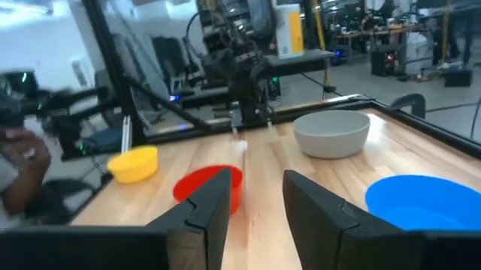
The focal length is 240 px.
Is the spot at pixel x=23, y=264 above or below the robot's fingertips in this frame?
below
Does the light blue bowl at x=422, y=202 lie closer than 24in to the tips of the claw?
yes
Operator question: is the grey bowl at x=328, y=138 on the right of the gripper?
yes
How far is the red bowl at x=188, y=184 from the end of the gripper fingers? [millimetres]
about 355mm
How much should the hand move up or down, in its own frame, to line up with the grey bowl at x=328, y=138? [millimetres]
down by 112mm
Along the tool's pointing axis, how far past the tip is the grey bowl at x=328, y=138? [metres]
about 0.338m
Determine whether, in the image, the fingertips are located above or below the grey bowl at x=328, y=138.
below
